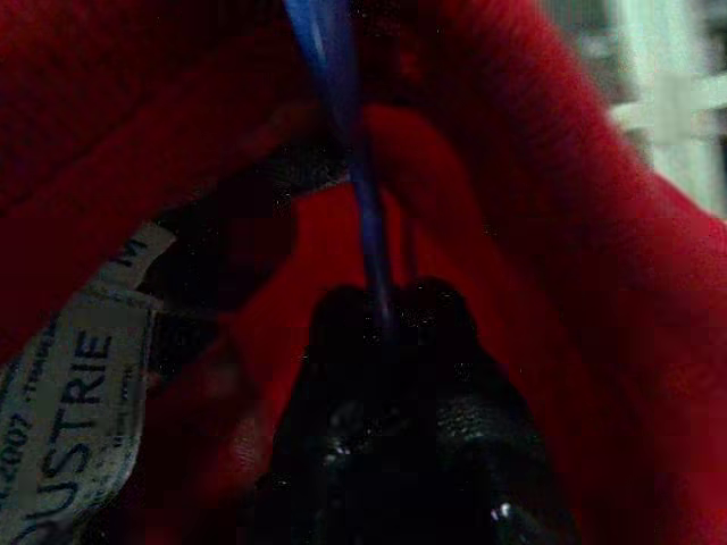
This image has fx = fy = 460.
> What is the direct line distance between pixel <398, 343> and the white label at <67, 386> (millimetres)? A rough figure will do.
Around 59 mm.
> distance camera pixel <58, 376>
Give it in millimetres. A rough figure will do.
Around 78 mm.
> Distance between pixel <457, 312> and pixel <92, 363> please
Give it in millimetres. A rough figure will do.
Around 68 mm.
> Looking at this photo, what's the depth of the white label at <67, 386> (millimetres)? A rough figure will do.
Around 80 mm.
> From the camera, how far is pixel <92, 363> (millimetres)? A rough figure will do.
Around 85 mm.
